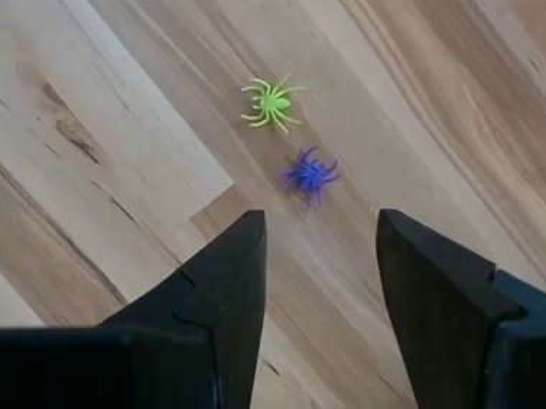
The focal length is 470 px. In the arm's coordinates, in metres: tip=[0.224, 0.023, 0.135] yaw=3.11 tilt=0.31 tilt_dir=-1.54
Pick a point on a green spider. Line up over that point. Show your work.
Green spider: at (270, 103)
Going straight down, the gripper lands at: (308, 170)
Offset right in the image ≈ -0.021 m
Offset up in the image ≈ 0.036 m
Image right, in the arm's axes = (cos(yaw), sin(yaw)) = (cos(3.11), sin(3.11)) = (-1.000, 0.032)
Image up, in the arm's axes = (-sin(yaw), cos(yaw)) = (-0.032, -1.000)
Move = offset right × image right + offset up × image up = -0.021 × (-1.000, 0.032) + 0.036 × (-0.032, -1.000) = (0.020, -0.037) m
Goal = tip + move = (0.224, 0.023) + (0.020, -0.037) = (0.244, -0.014) m
Length of the move = √(0.020² + (-0.037)²) = 0.042 m
Lined up to begin with (within 0.02 m)? 0.042 ≥ 0.02, so no
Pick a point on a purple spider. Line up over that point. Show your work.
Purple spider: at (309, 172)
Going straight down, the gripper lands at: (308, 170)
Offset right in the image ≈ 0.000 m
Offset up in the image ≈ -0.001 m
Image right, in the arm's axes = (cos(yaw), sin(yaw)) = (cos(3.11), sin(3.11)) = (-1.000, 0.032)
Image up, in the arm's axes = (-sin(yaw), cos(yaw)) = (-0.032, -1.000)
Move = offset right × image right + offset up × image up = 0.000 × (-1.000, 0.032) + (-0.001) × (-0.032, -1.000) = (0.000, 0.001) m
Goal = tip + move = (0.224, 0.023) + (0.000, 0.001) = (0.224, 0.024) m
Length of the move = √(0.000² + 0.001²) = 0.001 m
Lined up to begin with (within 0.02 m)? 0.001 < 0.02, so yes
